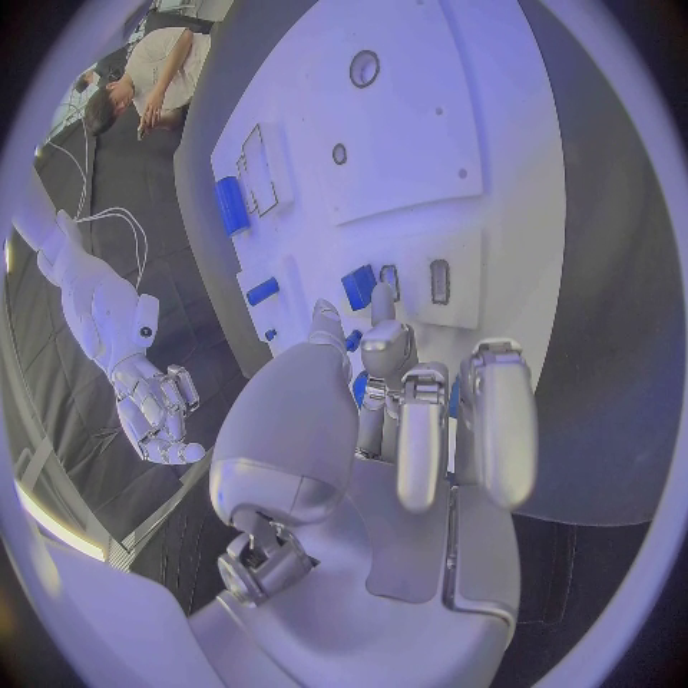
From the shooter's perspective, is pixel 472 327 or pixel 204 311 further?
pixel 204 311

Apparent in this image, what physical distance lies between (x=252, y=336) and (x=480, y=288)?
0.410 m

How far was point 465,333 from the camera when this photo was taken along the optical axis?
0.124 metres

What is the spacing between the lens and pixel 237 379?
1227 mm

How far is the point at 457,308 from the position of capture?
114 millimetres

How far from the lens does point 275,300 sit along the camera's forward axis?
0.237m

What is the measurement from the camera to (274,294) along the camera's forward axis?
0.233m

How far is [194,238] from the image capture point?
42.3cm

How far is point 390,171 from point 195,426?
55.25 inches

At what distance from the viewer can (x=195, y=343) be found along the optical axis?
901 mm

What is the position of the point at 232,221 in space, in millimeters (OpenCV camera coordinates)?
(-141, -124, 199)

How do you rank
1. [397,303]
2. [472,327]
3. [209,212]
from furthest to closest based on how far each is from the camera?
1. [209,212]
2. [397,303]
3. [472,327]

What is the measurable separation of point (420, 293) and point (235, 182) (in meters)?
0.241

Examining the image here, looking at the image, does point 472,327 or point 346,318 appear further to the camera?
point 346,318

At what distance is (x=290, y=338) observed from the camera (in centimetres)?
25.8

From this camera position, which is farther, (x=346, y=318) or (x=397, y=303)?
(x=346, y=318)

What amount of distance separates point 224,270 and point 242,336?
140mm

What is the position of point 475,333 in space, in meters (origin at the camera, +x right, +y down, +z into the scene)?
(0.089, -0.007, 0.119)

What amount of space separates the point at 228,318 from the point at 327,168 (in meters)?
0.465

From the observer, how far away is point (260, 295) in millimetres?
206

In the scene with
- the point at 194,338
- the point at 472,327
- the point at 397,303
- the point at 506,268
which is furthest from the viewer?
the point at 194,338

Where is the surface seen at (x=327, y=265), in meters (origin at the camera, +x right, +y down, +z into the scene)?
(-0.018, -0.059, 0.173)

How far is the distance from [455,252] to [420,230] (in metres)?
0.024
